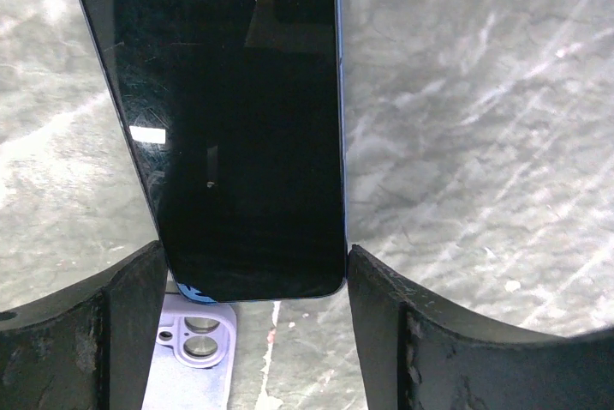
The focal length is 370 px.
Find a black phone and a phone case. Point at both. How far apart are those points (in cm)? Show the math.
Black phone: at (223, 64), depth: about 11.0 cm
Phone case: at (190, 376), depth: about 19.2 cm
Gap across the image: about 13.4 cm
Depth gap = 19.2 - 11.0 = 8.2 cm
Total distance = sqrt(gap across the image^2 + depth gap^2) = sqrt(13.4^2 + 8.2^2) = 15.7 cm
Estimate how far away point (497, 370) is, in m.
0.05
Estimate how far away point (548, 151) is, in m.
0.15
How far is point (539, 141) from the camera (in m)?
0.14
